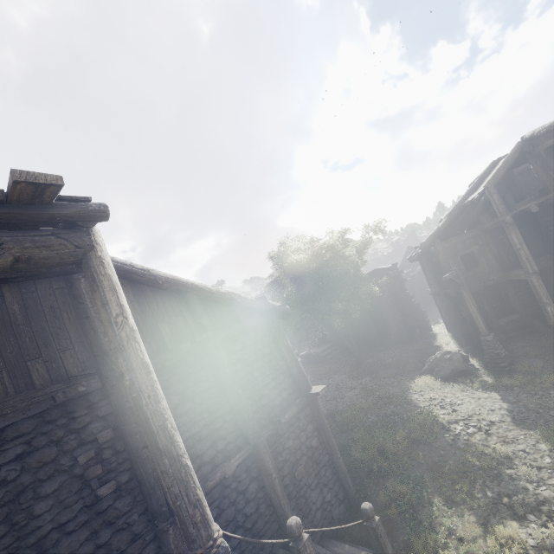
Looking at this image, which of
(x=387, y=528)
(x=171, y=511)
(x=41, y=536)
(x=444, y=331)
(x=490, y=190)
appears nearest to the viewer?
(x=41, y=536)

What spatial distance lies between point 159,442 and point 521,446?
10.4 meters

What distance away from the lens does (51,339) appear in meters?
5.34

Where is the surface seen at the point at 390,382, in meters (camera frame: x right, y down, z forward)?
(6.52, 6.02, 15.87)

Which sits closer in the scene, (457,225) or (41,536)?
(41,536)

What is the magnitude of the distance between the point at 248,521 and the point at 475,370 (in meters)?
12.8

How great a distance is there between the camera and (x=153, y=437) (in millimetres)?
3959

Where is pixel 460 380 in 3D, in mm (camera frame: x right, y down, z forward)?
(8846, 4974, 13320)

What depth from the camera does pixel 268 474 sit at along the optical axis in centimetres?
695

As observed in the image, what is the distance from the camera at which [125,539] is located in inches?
195

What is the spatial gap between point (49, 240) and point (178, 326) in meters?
3.73

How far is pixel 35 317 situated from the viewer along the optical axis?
5.30 metres

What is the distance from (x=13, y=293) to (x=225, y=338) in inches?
180

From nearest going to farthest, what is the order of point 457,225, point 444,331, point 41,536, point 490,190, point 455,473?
point 41,536, point 455,473, point 490,190, point 457,225, point 444,331

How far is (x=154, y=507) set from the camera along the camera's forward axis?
17.5ft

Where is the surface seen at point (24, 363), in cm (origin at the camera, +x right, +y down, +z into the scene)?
(-452, 156, 496)

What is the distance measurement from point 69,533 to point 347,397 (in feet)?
44.9

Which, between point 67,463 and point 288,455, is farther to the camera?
point 288,455

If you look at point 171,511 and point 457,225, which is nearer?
point 171,511

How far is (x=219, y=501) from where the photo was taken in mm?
6137

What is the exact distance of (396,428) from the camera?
1102 cm

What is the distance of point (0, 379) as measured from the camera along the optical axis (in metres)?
4.69

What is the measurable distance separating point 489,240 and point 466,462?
11.8m
